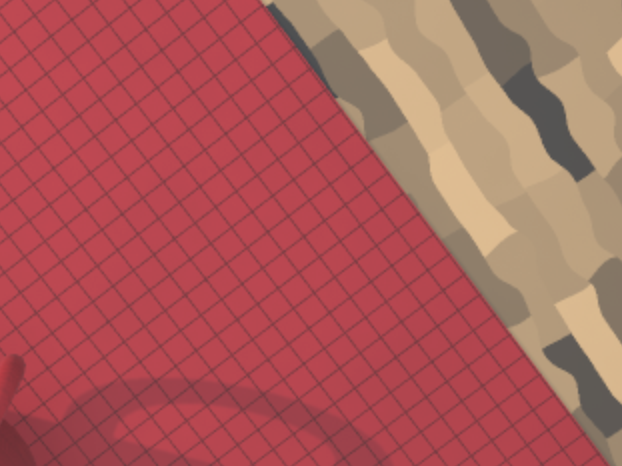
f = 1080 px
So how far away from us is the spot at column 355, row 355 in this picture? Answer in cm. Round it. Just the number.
48
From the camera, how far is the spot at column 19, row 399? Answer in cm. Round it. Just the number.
45
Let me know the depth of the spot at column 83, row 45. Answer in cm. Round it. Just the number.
45
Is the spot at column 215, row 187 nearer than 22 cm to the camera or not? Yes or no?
no
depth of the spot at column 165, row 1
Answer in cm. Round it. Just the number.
45
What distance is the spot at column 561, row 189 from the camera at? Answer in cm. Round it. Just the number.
49
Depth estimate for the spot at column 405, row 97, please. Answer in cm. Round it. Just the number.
48
